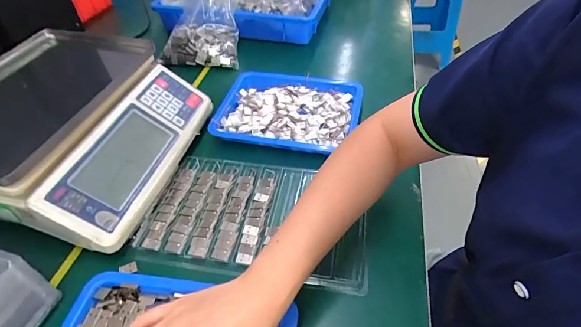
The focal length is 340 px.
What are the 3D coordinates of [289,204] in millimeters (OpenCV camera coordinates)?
(-1, 52, 433)

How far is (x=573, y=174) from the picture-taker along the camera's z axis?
7.75 inches

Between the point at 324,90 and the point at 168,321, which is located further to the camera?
the point at 324,90

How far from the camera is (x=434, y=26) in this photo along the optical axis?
1.937m

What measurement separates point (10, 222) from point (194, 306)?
26.2cm

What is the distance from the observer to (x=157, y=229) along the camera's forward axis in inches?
16.21

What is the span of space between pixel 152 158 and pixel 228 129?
0.117 m

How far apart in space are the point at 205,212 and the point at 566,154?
1.168 ft

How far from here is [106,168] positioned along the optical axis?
1.341 feet

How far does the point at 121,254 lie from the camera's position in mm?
390

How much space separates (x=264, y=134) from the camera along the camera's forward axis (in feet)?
1.676

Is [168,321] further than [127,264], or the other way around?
[127,264]

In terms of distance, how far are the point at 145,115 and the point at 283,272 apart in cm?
30.9

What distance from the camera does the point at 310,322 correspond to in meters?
0.343

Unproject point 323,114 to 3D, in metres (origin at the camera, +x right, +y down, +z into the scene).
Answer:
(0.051, -0.076, 0.538)

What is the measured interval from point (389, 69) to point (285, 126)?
29.1cm

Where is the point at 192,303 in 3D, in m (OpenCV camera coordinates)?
(-0.080, 0.114, 0.279)

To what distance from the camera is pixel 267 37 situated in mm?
733

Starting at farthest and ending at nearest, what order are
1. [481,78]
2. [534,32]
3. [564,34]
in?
[481,78]
[534,32]
[564,34]

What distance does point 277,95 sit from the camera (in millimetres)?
561

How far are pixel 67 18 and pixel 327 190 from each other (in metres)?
0.738

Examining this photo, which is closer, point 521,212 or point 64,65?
point 521,212

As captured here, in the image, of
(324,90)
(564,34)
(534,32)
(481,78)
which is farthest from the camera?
(324,90)
